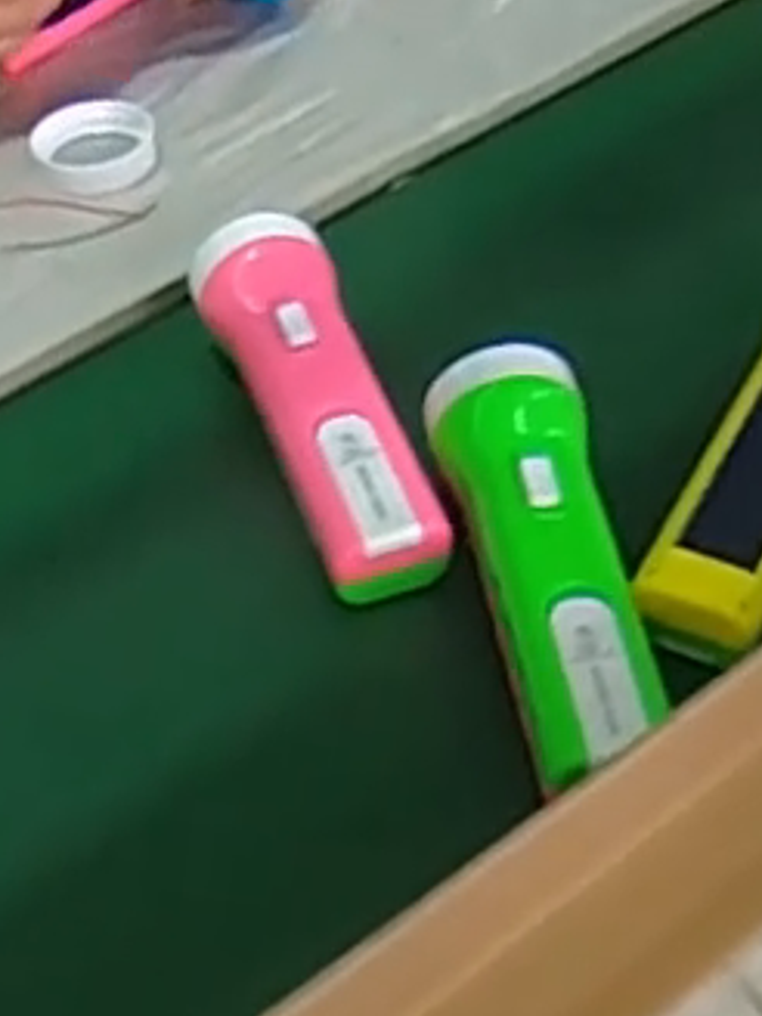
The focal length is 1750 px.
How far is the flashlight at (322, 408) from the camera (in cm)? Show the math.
Edge pixels: (233, 221), (415, 590)
Physical span: about 14.7 cm
Span in the image = sqrt((415 - 233)^2 + (590 - 221)^2) = 411 px
Depth = focal length * physical span / span in the image = 1750 * 14.7 / 411 = 62.6 cm
